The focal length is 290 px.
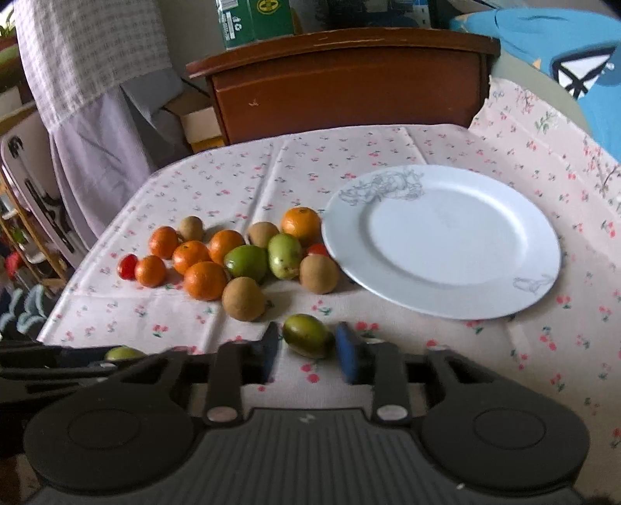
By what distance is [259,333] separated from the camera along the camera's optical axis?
0.18 meters

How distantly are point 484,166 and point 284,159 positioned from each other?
269mm

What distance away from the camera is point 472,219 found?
0.23 m

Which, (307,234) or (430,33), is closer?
(307,234)

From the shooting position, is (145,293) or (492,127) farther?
(492,127)

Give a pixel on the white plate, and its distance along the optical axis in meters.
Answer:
[543, 241], 0.178 meters

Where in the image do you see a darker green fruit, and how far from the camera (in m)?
(308, 340), 0.141 m

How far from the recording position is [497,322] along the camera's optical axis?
0.15 m

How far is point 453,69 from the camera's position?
0.33 m

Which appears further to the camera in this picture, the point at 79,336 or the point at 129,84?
the point at 129,84

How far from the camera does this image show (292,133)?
45.0 cm

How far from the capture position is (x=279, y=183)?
0.33 meters

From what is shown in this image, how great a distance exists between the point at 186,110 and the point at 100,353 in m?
0.66

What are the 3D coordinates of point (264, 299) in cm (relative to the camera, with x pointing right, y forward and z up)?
(-2.9, 19.4, -2.6)

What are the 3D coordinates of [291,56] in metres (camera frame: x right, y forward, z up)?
(-0.024, 0.354, 0.305)

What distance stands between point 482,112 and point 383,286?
383 millimetres

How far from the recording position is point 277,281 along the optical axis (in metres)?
0.21

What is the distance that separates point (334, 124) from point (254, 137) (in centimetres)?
13.9

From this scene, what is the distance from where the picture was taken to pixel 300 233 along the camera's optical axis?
229 mm
